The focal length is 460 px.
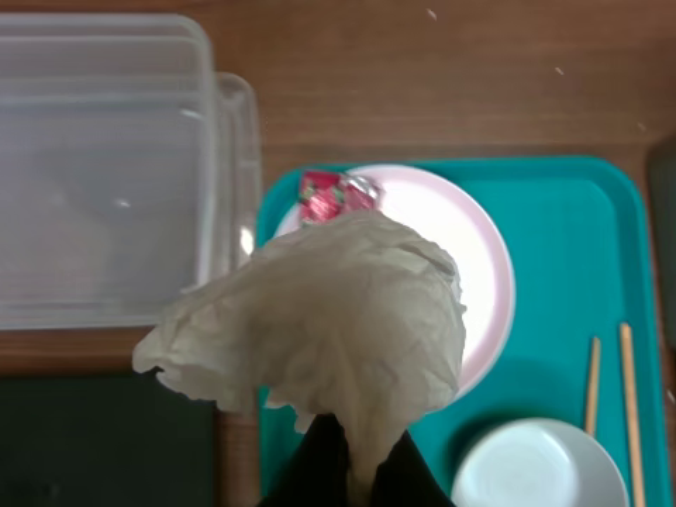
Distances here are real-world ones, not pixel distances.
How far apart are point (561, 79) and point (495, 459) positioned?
312mm

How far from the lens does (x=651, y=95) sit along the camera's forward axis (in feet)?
1.213

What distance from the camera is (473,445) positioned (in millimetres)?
319

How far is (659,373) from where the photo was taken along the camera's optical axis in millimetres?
335

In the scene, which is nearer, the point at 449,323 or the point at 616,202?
the point at 449,323

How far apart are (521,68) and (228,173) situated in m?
0.258

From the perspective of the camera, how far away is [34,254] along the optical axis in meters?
0.371

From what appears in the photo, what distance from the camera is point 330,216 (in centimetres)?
32.9

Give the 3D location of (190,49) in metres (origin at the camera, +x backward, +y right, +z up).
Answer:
(-0.284, -0.090, 0.125)

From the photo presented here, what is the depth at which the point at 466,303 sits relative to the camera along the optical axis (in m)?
0.349

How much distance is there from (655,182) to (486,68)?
0.543 ft

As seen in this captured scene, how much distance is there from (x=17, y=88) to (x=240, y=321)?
37.8 centimetres

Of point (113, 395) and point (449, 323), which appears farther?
point (113, 395)

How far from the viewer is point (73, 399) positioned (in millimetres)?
360

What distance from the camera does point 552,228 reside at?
0.359m

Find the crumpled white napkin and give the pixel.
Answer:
[331, 331]

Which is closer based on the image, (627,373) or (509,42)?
(627,373)

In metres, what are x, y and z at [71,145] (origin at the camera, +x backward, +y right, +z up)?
(-0.377, -0.215, 0.087)
